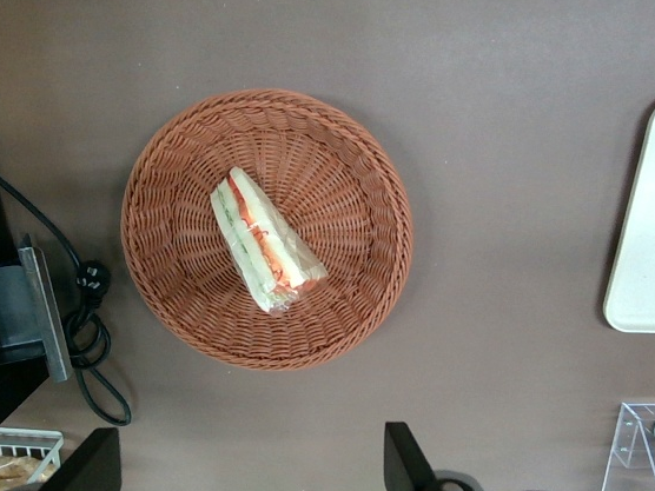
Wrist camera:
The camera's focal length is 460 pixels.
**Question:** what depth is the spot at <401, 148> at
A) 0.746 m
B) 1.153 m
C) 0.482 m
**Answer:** C)

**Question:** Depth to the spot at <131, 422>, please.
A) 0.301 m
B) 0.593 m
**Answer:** B)

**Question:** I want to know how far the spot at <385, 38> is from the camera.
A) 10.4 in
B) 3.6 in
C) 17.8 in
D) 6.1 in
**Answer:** C)

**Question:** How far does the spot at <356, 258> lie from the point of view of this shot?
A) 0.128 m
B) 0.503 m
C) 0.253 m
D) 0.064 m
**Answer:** B)

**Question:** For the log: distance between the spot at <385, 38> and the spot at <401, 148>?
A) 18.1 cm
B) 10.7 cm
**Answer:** B)

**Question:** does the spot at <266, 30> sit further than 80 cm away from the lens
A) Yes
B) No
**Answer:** B)

